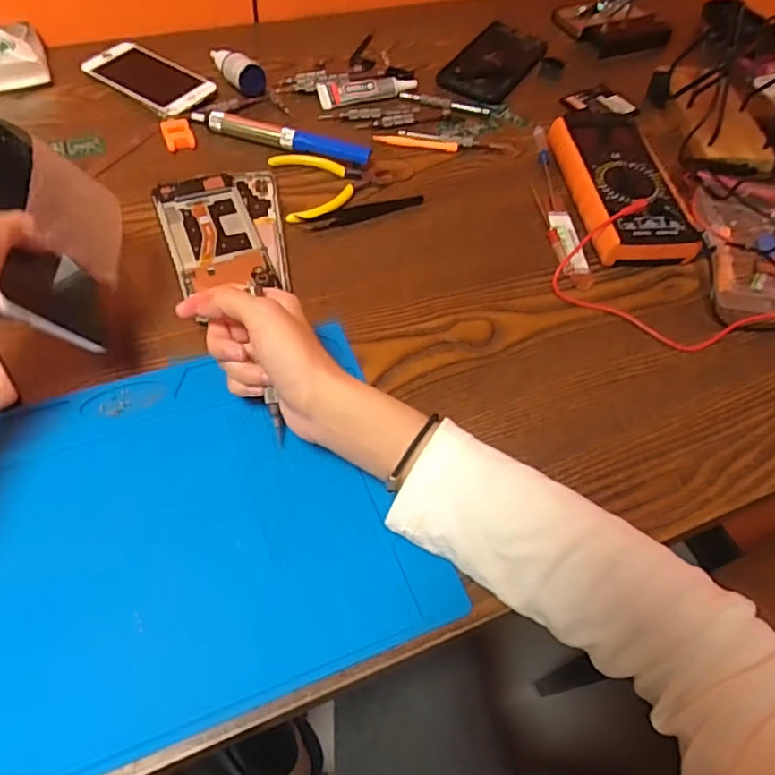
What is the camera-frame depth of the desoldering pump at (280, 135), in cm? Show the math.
Opposite edges: (190, 117), (369, 156)
Actual span across the line of sight ≈ 17.4 cm
Span in the image = √((369 − 190)² + (156 − 117)²) = 183 px
Focal length ≈ 600 px
Distance = focal length × actual span ÷ span in the image = 600 × 17.4 ÷ 183 = 57.0 cm
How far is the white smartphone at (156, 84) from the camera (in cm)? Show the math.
Opposite edges: (97, 54), (199, 105)
Actual span across the line of sight ≈ 11.6 cm
Span in the image = √((199 − 97)² + (105 − 54)²) = 114 px
Distance = focal length × actual span ÷ span in the image = 600 × 11.6 ÷ 114 = 61.1 cm
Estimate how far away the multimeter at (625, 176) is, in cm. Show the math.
Opposite edges: (584, 112), (659, 262)
Actual span across the line of sight ≈ 15.3 cm
Span in the image = √((659 − 584)² + (262 − 112)²) = 168 px
Distance = focal length × actual span ÷ span in the image = 600 × 15.3 ÷ 168 = 54.6 cm
